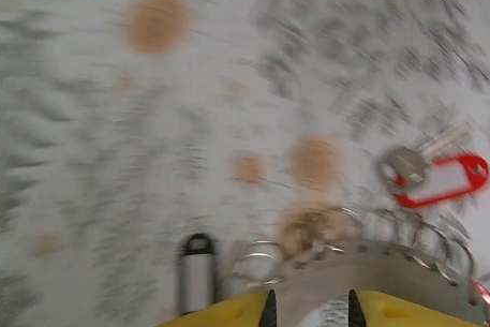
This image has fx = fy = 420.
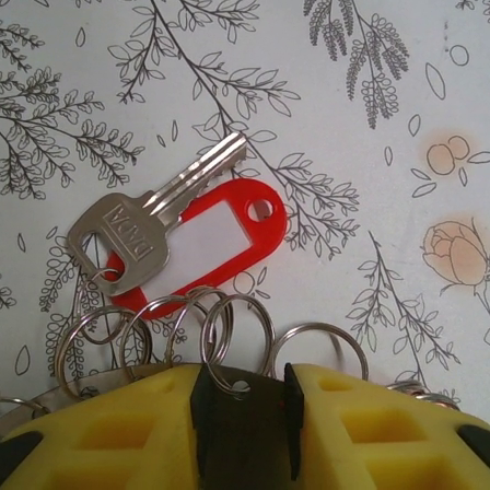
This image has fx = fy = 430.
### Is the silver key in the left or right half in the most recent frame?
left

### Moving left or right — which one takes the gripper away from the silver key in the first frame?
left

